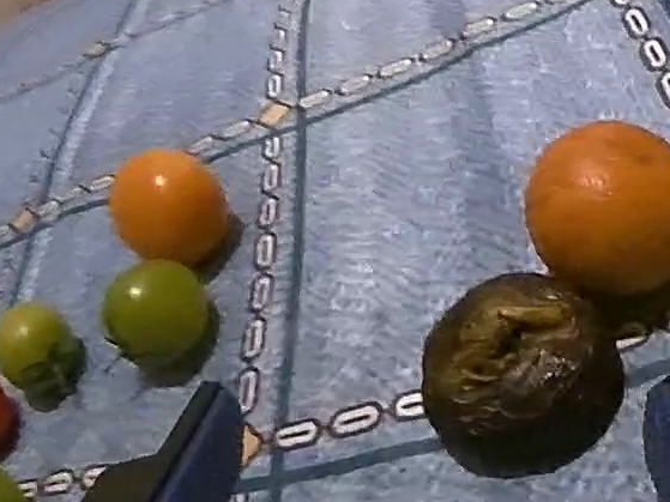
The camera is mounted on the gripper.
- To stop the green tomato at (152, 304) from being pushed sideways into the orange at (613, 206), which side of the green tomato at (152, 304) should a stopper go on, right or left, as the camera sees it?
- right
- If something is placed just left of the green tomato at (152, 304) in the picture, is it on the side of the green tomato at (152, 304) that faces the shrivelled dark fruit at (519, 363)?
- no
- If the robot was trying to centre the shrivelled dark fruit at (519, 363), did its aim overshoot to the left?
- yes
- Would taping a card over the left half of the image leave the orange at (613, 206) mostly uncovered?
- yes
